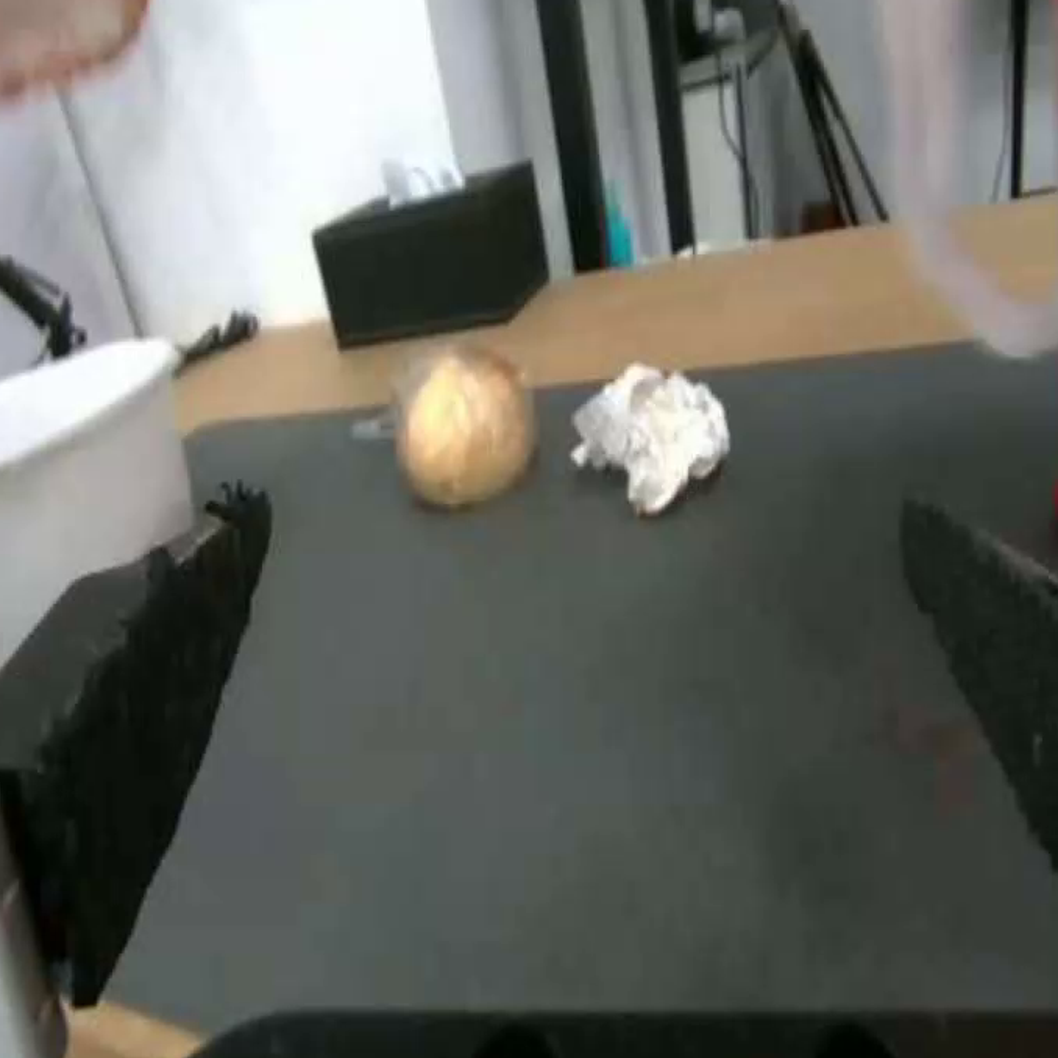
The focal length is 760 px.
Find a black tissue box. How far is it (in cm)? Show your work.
Location: (454, 261)
Opposite edges: (326, 288), (542, 235)
Size in pixels = √((542 − 326)² + (288 − 235)²) = 222 px
Physical size ≈ 22.5 cm
Distance from the camera = focal length × physical size / size in pixels = 760 × 22.5 / 222 = 77.0 cm
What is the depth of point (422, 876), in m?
0.25
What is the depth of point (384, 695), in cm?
32.6
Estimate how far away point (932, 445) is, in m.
0.36
